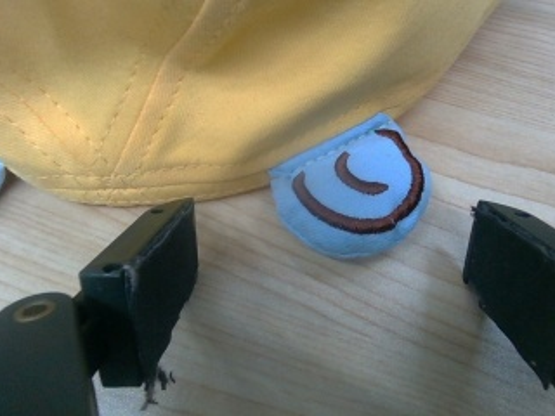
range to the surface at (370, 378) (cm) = 9
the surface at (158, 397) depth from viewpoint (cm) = 9
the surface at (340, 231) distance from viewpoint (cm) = 10
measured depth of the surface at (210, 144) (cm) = 10
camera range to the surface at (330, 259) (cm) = 11
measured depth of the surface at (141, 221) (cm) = 8
